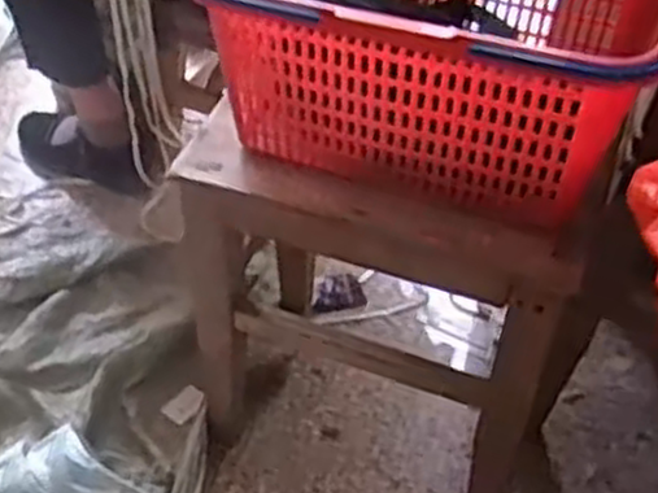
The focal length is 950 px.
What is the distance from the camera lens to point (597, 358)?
45.53 inches

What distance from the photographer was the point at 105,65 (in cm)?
126.4

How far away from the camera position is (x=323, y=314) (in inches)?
48.42

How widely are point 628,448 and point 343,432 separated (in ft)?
1.03

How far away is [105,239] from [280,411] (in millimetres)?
353

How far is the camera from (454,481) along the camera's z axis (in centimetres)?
105.3

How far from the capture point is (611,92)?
24.01 inches

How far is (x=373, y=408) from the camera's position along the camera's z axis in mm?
1106

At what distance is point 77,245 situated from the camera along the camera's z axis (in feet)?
4.10

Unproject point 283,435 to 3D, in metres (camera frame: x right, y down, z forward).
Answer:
(-0.052, 0.211, 1.068)

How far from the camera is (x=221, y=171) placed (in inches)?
30.54

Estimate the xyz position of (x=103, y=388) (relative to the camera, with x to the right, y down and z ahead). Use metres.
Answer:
(-0.264, 0.166, 1.093)

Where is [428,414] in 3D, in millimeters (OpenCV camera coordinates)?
(111, 190, 1097)

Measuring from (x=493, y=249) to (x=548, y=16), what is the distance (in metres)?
0.20

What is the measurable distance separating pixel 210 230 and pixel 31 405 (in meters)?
0.30

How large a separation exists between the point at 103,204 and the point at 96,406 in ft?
1.14

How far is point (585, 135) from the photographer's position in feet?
2.10

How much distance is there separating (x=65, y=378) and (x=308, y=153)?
500mm
